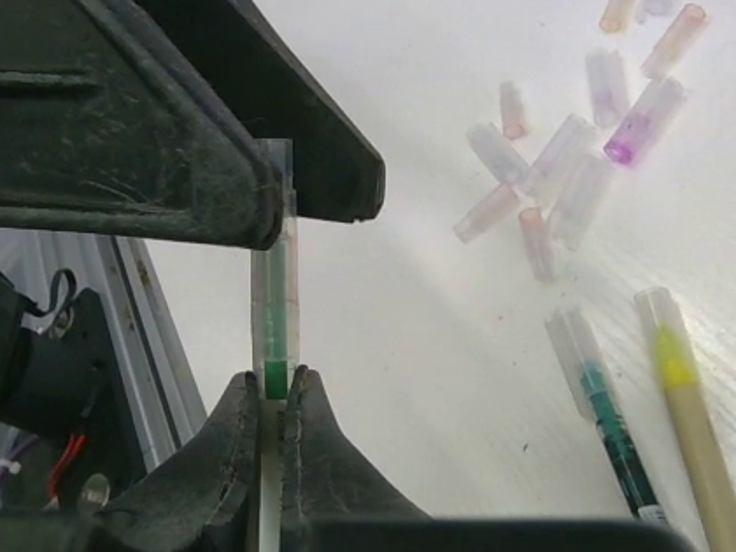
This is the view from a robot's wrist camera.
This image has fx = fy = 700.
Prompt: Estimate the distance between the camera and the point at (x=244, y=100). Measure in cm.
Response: Seen from the camera, the point at (x=244, y=100) lies at a depth of 14.8 centimetres.

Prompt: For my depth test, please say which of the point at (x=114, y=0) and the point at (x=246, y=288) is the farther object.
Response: Of the point at (x=114, y=0) and the point at (x=246, y=288), the one farther from the camera is the point at (x=246, y=288).

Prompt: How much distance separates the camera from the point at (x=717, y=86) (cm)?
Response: The distance from the camera to the point at (x=717, y=86) is 29.9 centimetres.

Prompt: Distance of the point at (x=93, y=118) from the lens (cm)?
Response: The depth of the point at (x=93, y=118) is 10.9 centimetres.

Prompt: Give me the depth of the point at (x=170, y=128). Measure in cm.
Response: From where the picture was taken, the point at (x=170, y=128) is about 10.5 centimetres away.

